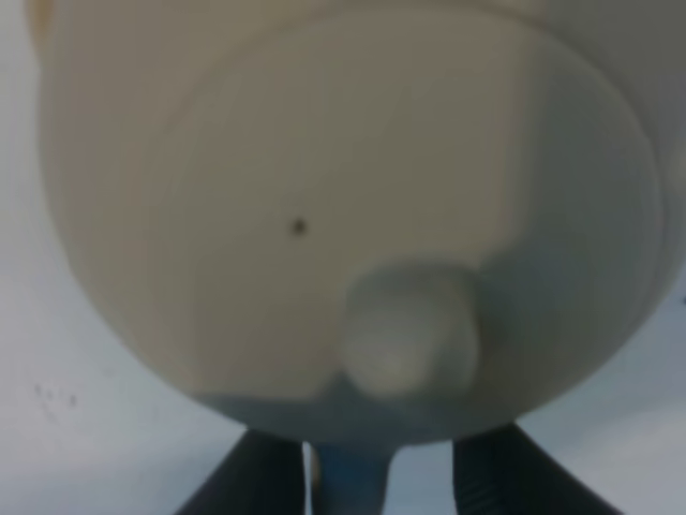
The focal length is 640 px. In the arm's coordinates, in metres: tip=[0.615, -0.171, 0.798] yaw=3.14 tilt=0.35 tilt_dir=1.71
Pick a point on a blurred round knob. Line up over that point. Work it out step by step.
Blurred round knob: at (407, 327)
Going straight down, the gripper lands at: (349, 266)
Gap right in the picture ≈ 0.002 m
Gap up in the picture ≈ 0.051 m (measured parallel to the ground, though from here the point appears below the landing spot)
Picture right, in the arm's axes = (cos(yaw), sin(yaw)) = (cos(3.14), sin(3.14)) = (-1.000, 0.002)
Picture up, in the arm's axes = (-sin(yaw), cos(yaw)) = (-0.002, -1.000)
Move = gap right × picture right + gap up × picture up = 0.002 × (-1.000, 0.002) + 0.051 × (-0.002, -1.000) = (-0.002, -0.051) m
Goal = tip + move = (0.615, -0.171) + (-0.002, -0.051) = (0.613, -0.222) m
Distance to move = √((-0.002)² + (-0.051)²) = 0.051 m
Lined up already (within 0.02 m)? 0.051 ≥ 0.02, so no
